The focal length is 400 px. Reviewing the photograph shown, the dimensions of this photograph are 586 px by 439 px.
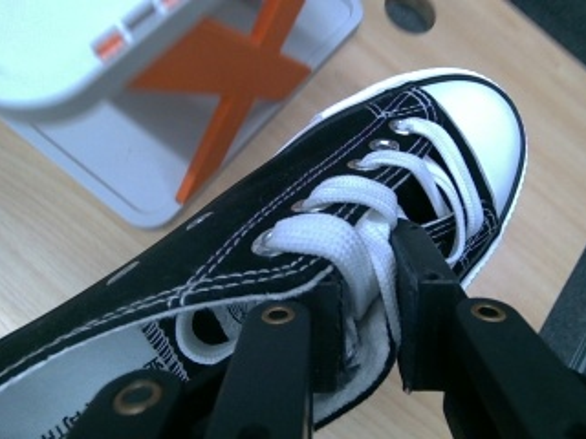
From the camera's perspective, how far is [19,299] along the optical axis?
264 millimetres

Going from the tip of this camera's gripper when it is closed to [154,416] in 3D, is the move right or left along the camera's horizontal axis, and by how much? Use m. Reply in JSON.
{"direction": "left", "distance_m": 0.037}

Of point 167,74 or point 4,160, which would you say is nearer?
point 167,74

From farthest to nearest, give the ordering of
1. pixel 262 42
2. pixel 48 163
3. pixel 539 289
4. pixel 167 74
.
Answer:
pixel 539 289
pixel 48 163
pixel 262 42
pixel 167 74

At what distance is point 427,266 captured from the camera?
8.0cm

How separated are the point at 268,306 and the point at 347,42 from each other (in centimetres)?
31.7

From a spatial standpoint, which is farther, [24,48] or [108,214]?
[108,214]

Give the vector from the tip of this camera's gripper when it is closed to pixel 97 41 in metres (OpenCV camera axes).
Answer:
(-0.075, -0.061, 0.009)

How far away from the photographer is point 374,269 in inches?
3.64

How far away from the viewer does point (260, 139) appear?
31.0 centimetres

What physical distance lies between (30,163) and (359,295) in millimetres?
279

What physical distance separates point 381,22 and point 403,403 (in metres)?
0.315

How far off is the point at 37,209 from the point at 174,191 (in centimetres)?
8.9

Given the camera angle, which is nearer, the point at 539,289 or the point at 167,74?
the point at 167,74

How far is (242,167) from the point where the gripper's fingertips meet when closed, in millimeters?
205

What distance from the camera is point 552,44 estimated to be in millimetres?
364

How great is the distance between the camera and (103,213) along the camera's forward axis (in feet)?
0.928

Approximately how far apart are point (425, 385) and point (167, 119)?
0.266 m

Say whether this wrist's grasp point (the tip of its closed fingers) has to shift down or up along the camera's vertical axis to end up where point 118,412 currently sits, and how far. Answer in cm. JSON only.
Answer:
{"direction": "down", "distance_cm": 1.8}

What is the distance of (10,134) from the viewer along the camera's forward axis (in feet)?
0.939

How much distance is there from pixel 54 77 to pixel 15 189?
7.92 inches

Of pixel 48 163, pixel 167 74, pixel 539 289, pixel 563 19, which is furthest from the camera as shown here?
pixel 563 19

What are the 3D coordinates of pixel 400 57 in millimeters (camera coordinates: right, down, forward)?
(95, -143, 343)

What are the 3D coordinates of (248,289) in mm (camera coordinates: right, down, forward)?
(-9, 15, 84)

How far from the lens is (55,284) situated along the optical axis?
269mm

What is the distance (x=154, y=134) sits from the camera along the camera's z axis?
11.37 inches

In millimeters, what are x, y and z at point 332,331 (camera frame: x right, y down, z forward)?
(8, 23, 80)
